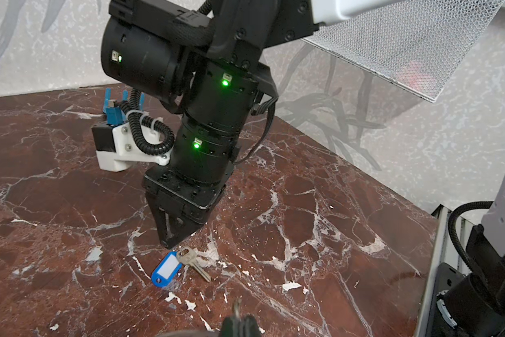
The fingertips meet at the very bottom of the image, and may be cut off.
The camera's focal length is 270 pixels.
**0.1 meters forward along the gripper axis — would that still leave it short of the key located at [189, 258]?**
yes

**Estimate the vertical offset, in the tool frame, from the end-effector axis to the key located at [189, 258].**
down: 0.156 meters

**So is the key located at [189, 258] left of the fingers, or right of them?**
left

